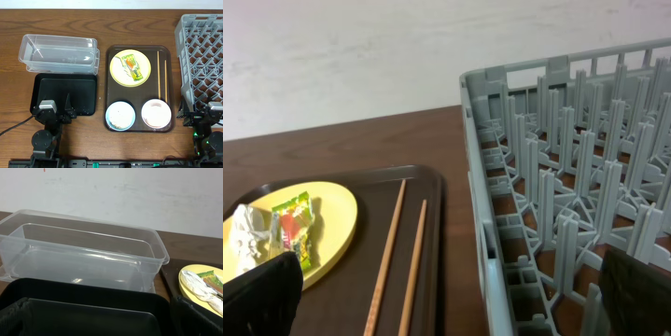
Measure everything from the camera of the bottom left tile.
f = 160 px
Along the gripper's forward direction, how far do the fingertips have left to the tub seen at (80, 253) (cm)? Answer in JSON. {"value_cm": 16}
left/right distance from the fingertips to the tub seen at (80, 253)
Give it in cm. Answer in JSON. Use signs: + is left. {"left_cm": 3}
